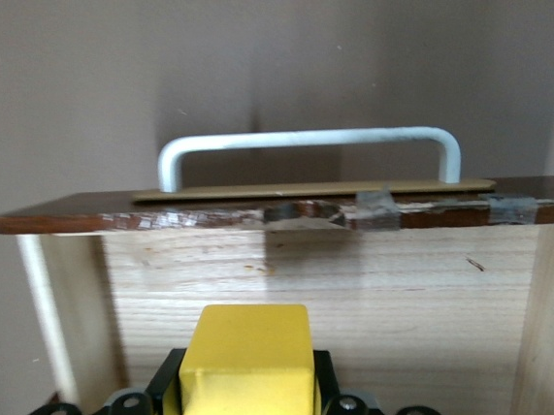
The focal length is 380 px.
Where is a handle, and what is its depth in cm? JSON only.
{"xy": [172, 154], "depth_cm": 21.3}
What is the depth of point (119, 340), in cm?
28.9
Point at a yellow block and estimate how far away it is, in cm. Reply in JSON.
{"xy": [247, 377], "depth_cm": 13.0}
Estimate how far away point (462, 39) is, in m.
0.312
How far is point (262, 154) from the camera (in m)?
0.356
